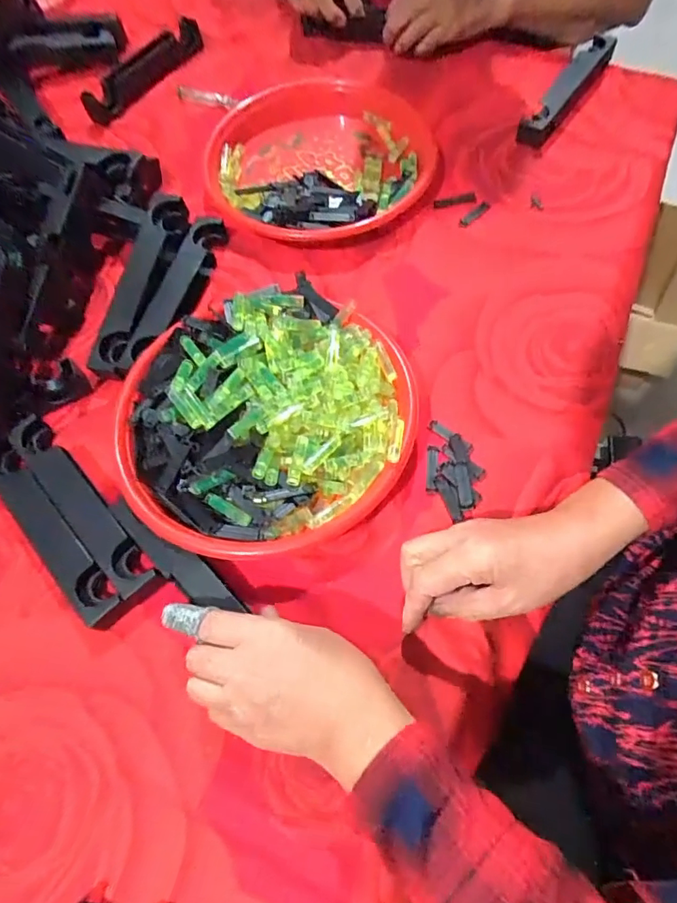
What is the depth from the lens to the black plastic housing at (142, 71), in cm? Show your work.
Opposite edges: (88, 115), (198, 25)
True size parallel to the image plane ≈ 17.3 cm
Size in pixels = √((198 − 88)² + (115 − 25)²) = 142 px
Focal length ≈ 500 px
Distance = focal length × true size / size in pixels = 500 × 17.3 / 142 = 60.9 cm
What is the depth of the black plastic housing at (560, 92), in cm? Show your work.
Opposite edges: (612, 34), (522, 144)
True size parallel to the image plane ≈ 17.0 cm
Size in pixels = √((612 − 522)² + (144 − 34)²) = 142 px
Distance = focal length × true size / size in pixels = 500 × 17.0 / 142 = 59.9 cm
